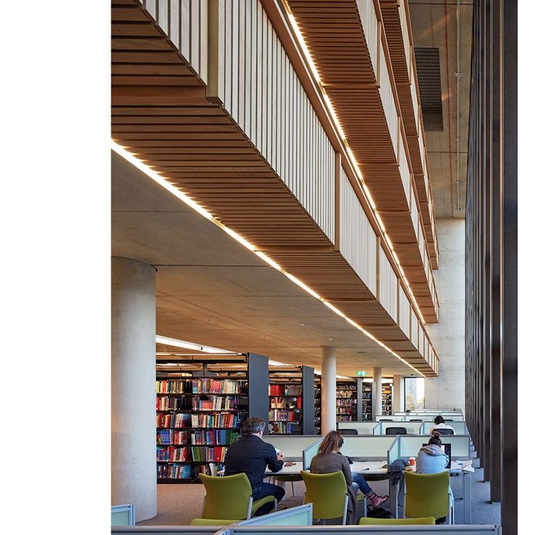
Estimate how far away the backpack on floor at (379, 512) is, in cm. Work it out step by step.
Edges: (366, 515), (394, 515)
Actual size ≈ 26.3 cm
Apparent size = 394 - 366 = 28 px
Focal length ≈ 780 px
Distance = focal length × actual size / apparent size = 780 × 26.3 / 28 = 732.6 cm
